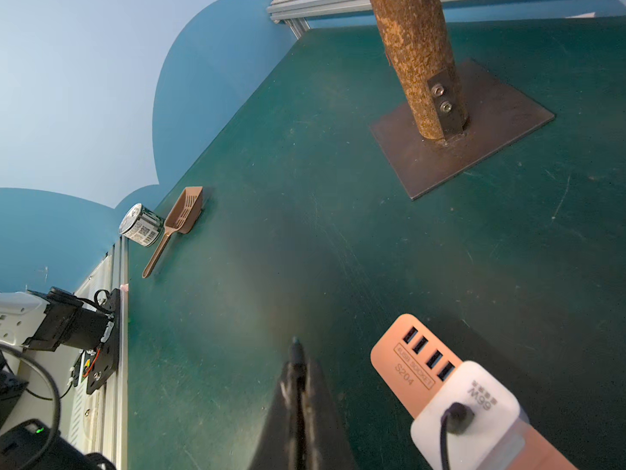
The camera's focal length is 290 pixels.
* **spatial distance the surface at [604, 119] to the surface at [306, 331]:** 324 millimeters
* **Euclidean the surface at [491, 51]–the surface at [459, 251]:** 256 millimeters
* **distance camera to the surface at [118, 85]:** 626 millimeters
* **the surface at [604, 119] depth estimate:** 256 millimeters
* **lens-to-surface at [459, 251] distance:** 271 millimeters
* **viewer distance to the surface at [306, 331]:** 320 millimeters
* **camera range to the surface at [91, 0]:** 542 millimeters
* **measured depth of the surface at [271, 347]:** 336 millimeters
